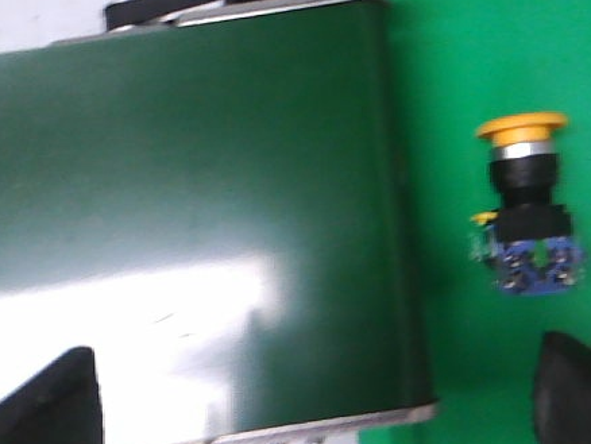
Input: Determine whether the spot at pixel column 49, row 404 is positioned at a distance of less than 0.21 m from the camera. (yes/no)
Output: Yes
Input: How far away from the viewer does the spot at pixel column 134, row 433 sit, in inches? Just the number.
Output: 9.3
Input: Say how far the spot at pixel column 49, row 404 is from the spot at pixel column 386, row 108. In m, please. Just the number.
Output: 0.181
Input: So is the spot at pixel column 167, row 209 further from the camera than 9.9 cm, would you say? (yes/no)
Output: Yes
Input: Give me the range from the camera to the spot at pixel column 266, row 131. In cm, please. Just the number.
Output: 24.8
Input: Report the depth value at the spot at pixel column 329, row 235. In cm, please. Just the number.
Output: 24.2
